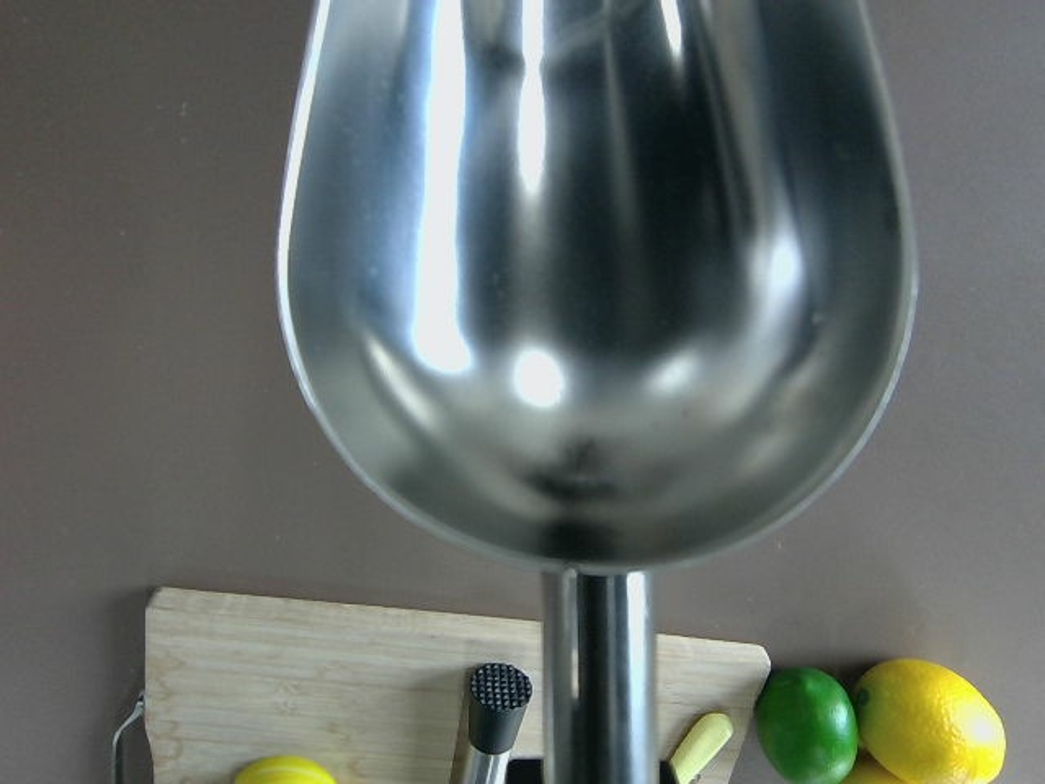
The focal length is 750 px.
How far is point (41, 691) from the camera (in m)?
0.399
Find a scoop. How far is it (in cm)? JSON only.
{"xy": [596, 260], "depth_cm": 12.1}
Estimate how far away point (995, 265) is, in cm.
35.7
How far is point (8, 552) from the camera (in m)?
0.368
